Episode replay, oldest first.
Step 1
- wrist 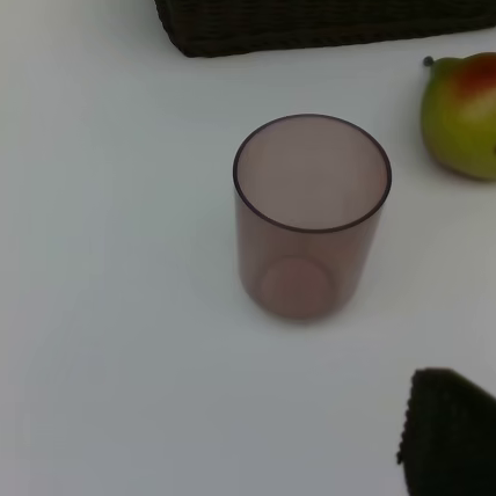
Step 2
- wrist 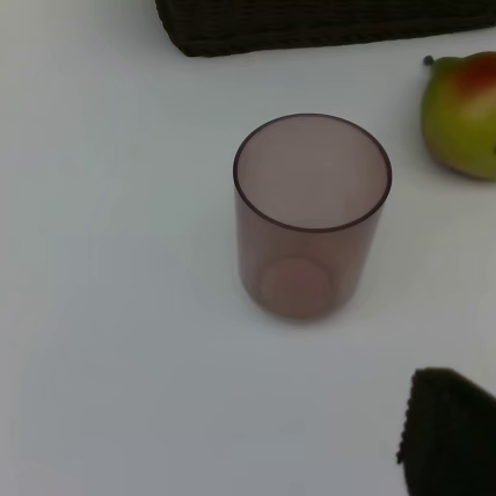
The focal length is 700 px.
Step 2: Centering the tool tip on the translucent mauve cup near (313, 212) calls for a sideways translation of 7.0 centimeters right.
